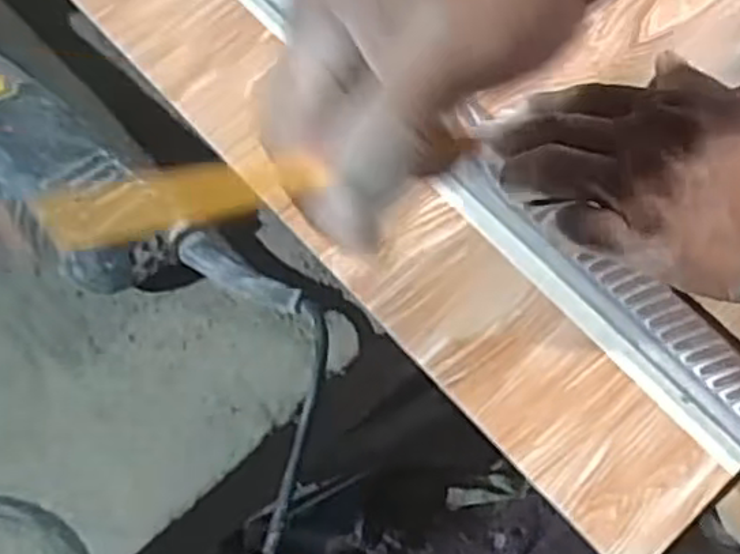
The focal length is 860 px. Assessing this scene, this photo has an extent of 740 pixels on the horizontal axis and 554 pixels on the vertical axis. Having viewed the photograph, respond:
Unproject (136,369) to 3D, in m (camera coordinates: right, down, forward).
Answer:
(-0.104, 0.043, 0.428)

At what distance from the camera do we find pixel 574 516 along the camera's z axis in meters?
0.335

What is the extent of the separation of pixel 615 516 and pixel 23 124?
12.28 inches

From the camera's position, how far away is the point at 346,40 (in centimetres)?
25.0

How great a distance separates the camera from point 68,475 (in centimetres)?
41.2

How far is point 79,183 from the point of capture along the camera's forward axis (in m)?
0.406

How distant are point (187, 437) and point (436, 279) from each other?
0.441 feet

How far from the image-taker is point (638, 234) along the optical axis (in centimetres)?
32.5

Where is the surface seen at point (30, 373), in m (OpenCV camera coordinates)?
(-0.152, 0.045, 0.437)

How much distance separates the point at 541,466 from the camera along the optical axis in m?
0.346

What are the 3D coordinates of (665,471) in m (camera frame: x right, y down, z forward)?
(0.121, 0.080, 0.334)

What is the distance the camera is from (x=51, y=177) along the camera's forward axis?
15.98 inches

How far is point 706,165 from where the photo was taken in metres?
0.319

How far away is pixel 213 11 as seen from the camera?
46.4 centimetres
